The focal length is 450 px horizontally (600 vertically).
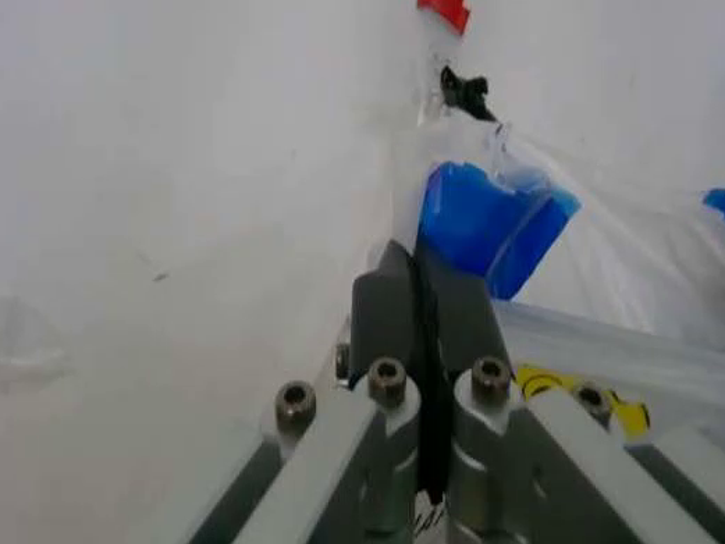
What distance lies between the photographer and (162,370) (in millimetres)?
427

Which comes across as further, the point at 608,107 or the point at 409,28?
the point at 608,107

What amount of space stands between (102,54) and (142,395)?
23.1 cm

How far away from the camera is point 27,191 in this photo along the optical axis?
361 mm

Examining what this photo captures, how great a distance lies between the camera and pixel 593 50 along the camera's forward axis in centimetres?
49.4

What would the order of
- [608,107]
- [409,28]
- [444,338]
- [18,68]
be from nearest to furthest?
[444,338]
[18,68]
[409,28]
[608,107]

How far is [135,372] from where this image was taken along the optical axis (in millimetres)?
420

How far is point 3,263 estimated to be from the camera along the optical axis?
36.7 centimetres

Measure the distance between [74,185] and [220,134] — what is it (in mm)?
123

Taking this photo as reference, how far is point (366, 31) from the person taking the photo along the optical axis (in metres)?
0.413

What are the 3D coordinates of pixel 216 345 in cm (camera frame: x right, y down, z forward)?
(-14.3, 5.4, 43.8)

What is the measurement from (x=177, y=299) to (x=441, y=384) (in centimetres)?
37.5

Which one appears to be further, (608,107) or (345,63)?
(608,107)

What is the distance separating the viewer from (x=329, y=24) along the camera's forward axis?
0.401 metres

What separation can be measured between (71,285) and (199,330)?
11.0cm

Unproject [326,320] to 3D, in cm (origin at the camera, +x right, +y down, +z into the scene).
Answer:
(-3.8, 3.8, 46.7)

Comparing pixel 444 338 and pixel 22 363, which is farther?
pixel 22 363

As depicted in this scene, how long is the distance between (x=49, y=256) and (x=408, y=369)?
1.291 feet

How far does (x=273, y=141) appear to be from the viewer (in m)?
0.411

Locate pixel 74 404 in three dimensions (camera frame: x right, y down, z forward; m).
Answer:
(-0.264, 0.091, 0.409)

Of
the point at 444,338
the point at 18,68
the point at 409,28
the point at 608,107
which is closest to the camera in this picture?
the point at 444,338

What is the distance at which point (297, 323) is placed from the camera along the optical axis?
0.459 m

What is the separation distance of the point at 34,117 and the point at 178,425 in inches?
9.40
